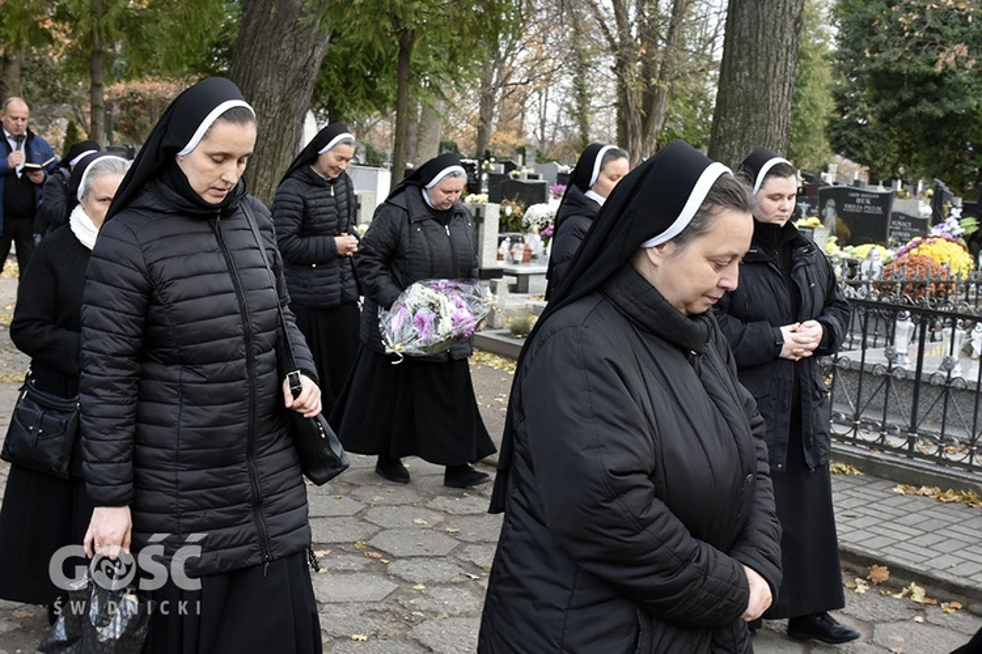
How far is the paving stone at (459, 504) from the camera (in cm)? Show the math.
Edges: (428, 504), (488, 504)
Actual size ≈ 34.6 cm
Apparent size = 488 − 428 = 60 px
Focal length ≈ 1170 px
Distance from the camera = focal length × actual size / apparent size = 1170 × 34.6 / 60 = 674.7 cm
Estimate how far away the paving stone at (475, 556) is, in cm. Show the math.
Edges: (458, 555), (494, 555)
Actual size ≈ 18.1 cm
Apparent size = 494 − 458 = 36 px
Distance from the camera = focal length × actual size / apparent size = 1170 × 18.1 / 36 = 588.2 cm
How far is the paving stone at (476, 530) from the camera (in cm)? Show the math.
Edges: (445, 528), (500, 528)
Actual size ≈ 29.5 cm
Apparent size = 500 − 445 = 55 px
Distance from the camera = focal length × actual size / apparent size = 1170 × 29.5 / 55 = 627.5 cm
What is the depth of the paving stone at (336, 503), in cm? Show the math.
Edges: (309, 508), (364, 506)
Actual size ≈ 31.2 cm
Apparent size = √((364 − 309)² + (508 − 506)²) = 55 px
Distance from the camera = focal length × actual size / apparent size = 1170 × 31.2 / 55 = 663.7 cm
